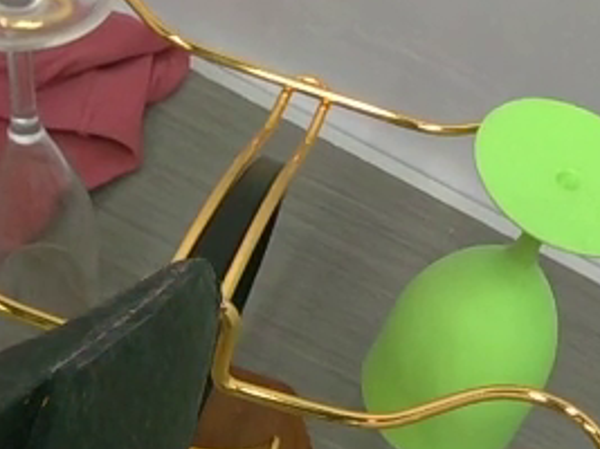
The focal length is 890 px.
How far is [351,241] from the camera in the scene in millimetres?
596

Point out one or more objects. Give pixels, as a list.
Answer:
- green glass [482,335]

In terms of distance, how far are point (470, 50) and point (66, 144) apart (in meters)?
0.262

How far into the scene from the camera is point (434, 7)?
55.1 centimetres

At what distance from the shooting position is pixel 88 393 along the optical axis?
0.349ft

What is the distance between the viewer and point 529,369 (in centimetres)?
36.4

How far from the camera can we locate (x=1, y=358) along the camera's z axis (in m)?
0.109

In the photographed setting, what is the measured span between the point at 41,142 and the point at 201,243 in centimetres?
17.4

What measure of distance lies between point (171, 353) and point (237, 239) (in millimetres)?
111

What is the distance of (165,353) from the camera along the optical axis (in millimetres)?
131

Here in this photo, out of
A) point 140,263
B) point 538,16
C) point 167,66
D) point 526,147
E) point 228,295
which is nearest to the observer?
point 228,295

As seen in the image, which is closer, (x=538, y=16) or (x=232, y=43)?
(x=538, y=16)

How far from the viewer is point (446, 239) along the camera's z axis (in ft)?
2.005

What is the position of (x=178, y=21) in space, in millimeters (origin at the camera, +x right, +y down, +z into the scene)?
(-88, -151, 670)

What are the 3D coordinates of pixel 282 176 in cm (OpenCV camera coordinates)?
(-0.5, -1.5, 27.6)

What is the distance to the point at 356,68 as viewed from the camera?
2.035ft

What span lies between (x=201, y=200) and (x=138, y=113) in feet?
0.234

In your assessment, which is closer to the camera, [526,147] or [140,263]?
[526,147]
